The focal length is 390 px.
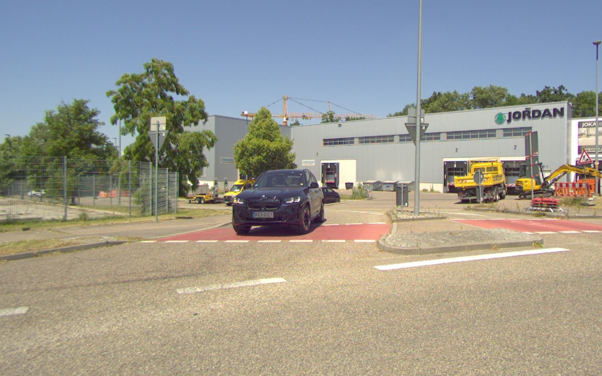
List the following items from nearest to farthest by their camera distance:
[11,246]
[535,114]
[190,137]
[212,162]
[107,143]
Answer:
1. [11,246]
2. [190,137]
3. [107,143]
4. [535,114]
5. [212,162]

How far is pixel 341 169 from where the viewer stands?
68.1m

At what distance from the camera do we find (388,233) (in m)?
8.14

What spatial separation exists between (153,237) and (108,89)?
17.7m

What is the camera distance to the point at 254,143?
3763 cm

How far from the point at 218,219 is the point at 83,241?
5.23 m

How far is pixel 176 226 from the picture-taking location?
11009 mm

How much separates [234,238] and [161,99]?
18.4 meters

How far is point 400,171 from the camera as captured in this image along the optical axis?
61031 mm

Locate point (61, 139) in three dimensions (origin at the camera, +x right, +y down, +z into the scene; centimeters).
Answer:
(-1847, -363, 3079)

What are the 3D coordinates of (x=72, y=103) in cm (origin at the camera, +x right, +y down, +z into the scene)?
(-1867, -668, 3248)

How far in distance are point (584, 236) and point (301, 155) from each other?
215 ft

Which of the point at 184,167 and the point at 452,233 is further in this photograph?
the point at 184,167

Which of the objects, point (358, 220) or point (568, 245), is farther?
point (358, 220)

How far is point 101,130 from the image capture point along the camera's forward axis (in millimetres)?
35398

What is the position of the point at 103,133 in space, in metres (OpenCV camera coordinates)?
(-17.42, -4.63, 35.12)

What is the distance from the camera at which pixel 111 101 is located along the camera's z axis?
23778 mm

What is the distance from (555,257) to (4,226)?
40.9 ft

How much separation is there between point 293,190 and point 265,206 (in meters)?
0.85

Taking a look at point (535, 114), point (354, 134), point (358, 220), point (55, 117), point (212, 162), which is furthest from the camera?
point (354, 134)

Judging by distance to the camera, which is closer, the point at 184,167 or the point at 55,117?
the point at 184,167

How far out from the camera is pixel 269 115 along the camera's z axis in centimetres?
3992

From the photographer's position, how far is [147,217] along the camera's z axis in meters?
13.1
